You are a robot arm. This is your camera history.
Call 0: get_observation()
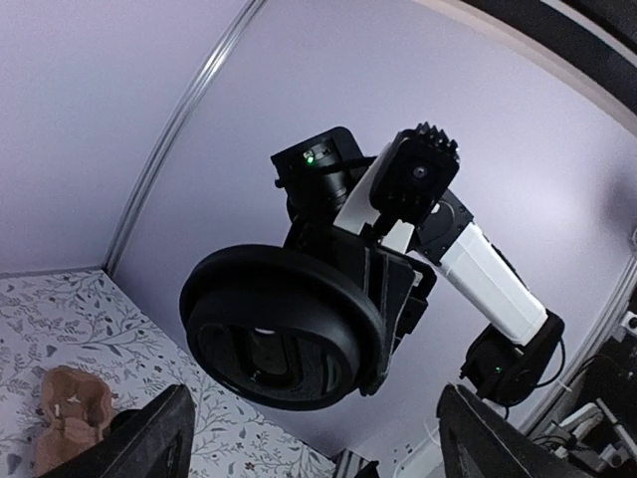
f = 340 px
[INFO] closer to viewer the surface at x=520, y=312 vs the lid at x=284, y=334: The lid at x=284, y=334
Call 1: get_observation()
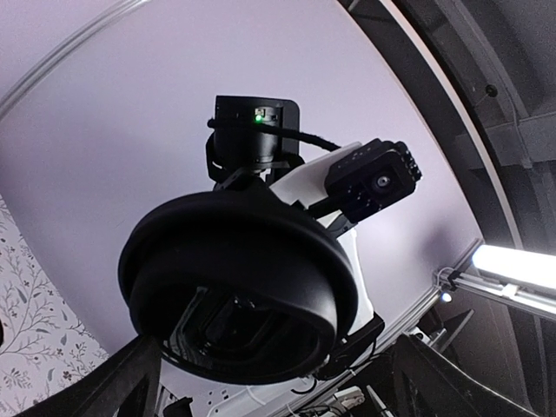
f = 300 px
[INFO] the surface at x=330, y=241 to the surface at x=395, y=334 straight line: 71.4 centimetres
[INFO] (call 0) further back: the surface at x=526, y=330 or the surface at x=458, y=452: The surface at x=526, y=330
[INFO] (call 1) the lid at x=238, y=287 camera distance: 7.0 centimetres
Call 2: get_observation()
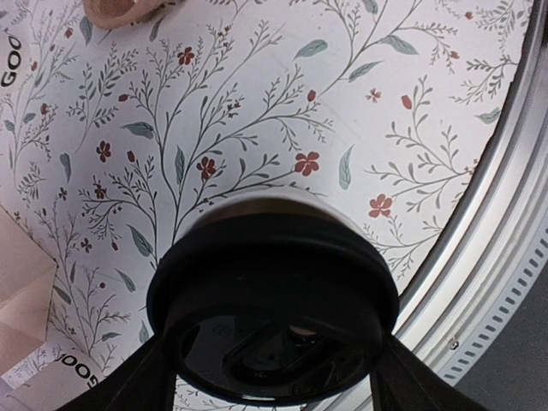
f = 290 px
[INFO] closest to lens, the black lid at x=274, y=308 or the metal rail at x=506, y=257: The black lid
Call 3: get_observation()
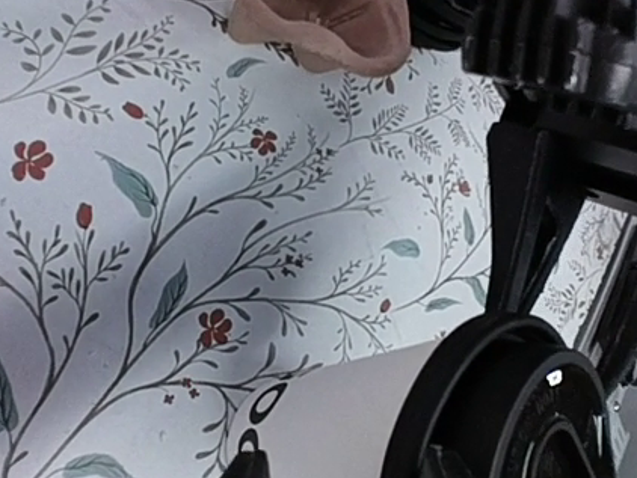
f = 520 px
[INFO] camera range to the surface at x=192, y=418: 18.5 centimetres
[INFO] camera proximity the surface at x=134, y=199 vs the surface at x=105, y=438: The surface at x=105, y=438
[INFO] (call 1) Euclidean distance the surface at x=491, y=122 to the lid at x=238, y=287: 257.6 centimetres
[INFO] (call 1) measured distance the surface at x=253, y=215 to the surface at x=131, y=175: 56.8 centimetres
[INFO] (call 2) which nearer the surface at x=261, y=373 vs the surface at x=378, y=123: The surface at x=261, y=373
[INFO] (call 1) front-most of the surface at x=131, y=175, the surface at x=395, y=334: The surface at x=131, y=175
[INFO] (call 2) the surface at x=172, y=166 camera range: 21.4 centimetres
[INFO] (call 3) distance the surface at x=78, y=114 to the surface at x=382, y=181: 15.7 centimetres
